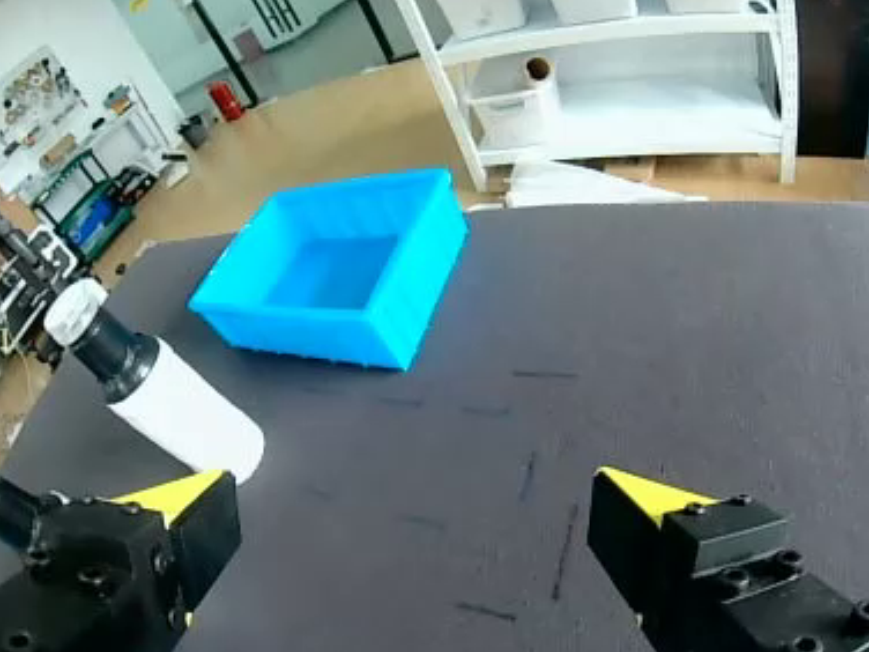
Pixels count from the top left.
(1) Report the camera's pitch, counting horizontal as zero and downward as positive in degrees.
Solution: ~45 degrees
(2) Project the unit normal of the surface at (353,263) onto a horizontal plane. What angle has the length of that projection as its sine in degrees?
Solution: ~1 degree
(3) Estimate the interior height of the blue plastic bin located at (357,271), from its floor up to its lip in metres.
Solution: ~0.070 metres
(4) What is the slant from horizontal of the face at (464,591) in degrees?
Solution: ~0 degrees
